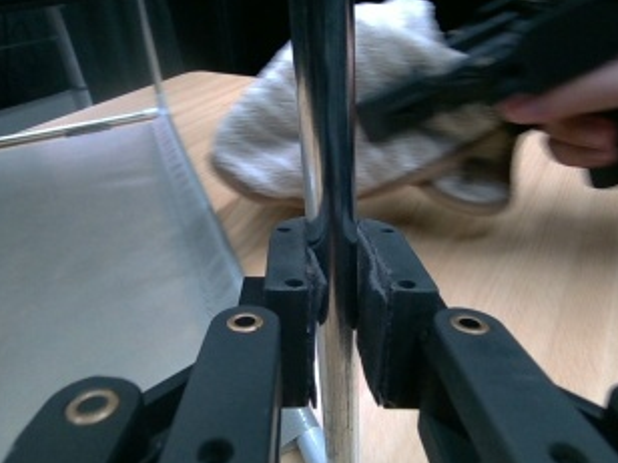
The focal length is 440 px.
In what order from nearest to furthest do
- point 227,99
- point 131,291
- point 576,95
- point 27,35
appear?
point 576,95 → point 131,291 → point 227,99 → point 27,35

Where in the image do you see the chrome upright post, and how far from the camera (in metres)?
(324, 141), 0.082 metres

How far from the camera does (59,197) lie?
35.4 cm

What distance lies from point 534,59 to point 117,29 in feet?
7.27

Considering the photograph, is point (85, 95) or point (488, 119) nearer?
point (488, 119)

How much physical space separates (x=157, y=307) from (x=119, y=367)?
0.04 metres

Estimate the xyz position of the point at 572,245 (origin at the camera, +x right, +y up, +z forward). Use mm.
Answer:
(159, -8, 269)

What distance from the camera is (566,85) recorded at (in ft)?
0.63

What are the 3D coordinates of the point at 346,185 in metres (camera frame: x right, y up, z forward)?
(0.007, 0.009, 0.087)

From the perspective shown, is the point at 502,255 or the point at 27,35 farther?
the point at 27,35

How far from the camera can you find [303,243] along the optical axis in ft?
0.31

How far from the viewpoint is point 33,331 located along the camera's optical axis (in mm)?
228

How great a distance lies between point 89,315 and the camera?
0.775 feet

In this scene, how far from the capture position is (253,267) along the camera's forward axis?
26.5 centimetres

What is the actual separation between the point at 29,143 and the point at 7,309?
0.30 m

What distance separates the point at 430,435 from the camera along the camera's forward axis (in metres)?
0.07

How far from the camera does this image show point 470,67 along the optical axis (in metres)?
0.19

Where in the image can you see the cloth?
[275, 141]
